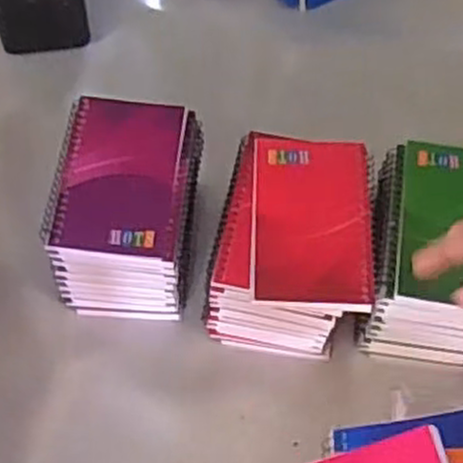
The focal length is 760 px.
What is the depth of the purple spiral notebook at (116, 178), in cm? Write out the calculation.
Endpoints: (122, 100), (105, 252)
Real span: about 11.1 cm
Span in the image = sqrt((122 - 105)^2 + (252 - 100)^2) = 153 px
Distance = focal length * real span / span in the image = 760 * 11.1 / 153 = 55.1 cm
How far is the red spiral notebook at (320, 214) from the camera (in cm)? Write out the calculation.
Endpoints: (312, 140), (312, 306)
Real span: about 11.6 cm
Span in the image = 306 - 140 = 166 px
Distance = focal length * real span / span in the image = 760 * 11.6 / 166 = 53.1 cm
